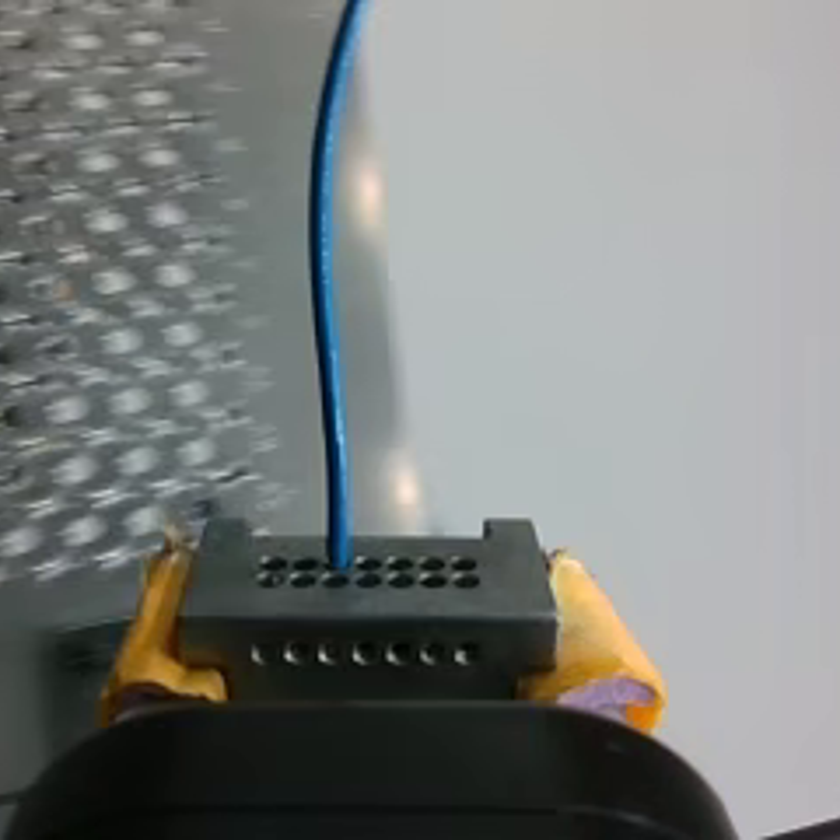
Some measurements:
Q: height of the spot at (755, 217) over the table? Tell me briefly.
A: Relative to the table, the height of the spot at (755, 217) is 0 mm.
